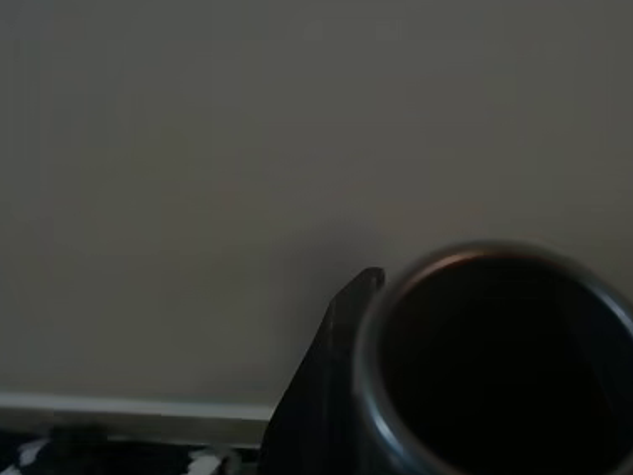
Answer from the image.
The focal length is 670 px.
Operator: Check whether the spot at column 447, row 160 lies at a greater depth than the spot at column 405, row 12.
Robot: Yes
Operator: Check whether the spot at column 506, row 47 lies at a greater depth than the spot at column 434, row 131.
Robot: No
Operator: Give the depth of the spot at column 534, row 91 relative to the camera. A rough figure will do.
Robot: Approx. 33 centimeters
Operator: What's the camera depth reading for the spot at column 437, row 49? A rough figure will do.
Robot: Approx. 32 centimeters
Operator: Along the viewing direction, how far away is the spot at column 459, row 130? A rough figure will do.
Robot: Approx. 36 centimeters
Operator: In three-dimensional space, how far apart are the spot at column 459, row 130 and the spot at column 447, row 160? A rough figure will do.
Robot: Approx. 2 centimeters
